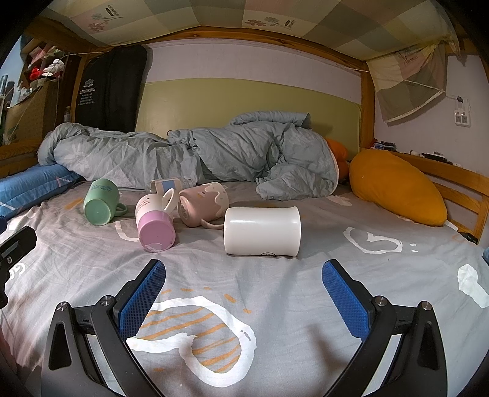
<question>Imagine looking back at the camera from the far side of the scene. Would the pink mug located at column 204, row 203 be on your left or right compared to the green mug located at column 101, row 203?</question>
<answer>Left.</answer>
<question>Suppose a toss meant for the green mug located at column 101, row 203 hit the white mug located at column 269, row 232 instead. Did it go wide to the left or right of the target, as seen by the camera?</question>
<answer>Right.</answer>
